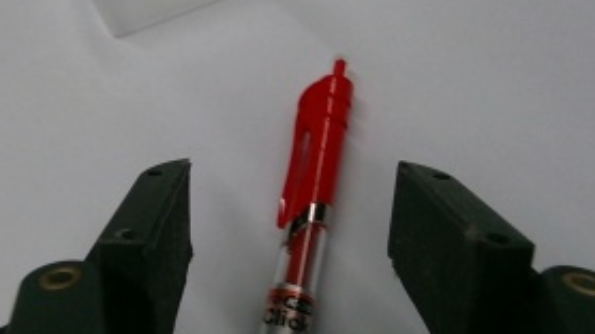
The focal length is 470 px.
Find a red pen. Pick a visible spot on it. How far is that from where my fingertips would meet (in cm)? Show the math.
Where the fingertips would meet: pixel (282, 187), depth ≈ 11.2 cm
Red pen: pixel (307, 198), depth ≈ 12.9 cm
Ahead = object depth − fingertip depth = 12.9 − 11.2 = 1.7 cm
Right of the fingertips ≈ 0.8 cm
Down from the fingertips ≈ 0.4 cm
Total distance = √(ahead² + right² + down²) = √(1.7² + 0.8² + 0.4²) = 1.9 cm
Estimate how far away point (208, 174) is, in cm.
14.4
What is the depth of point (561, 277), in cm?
6.6
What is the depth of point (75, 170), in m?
0.151
